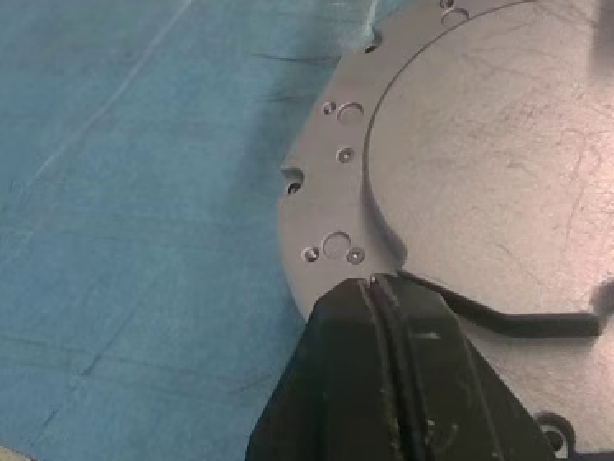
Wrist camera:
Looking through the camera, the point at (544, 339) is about 95mm away.
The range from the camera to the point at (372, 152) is 115mm.
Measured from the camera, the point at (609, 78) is 112mm away.
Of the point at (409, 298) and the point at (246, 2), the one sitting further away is the point at (246, 2).
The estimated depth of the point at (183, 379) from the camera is 135mm.
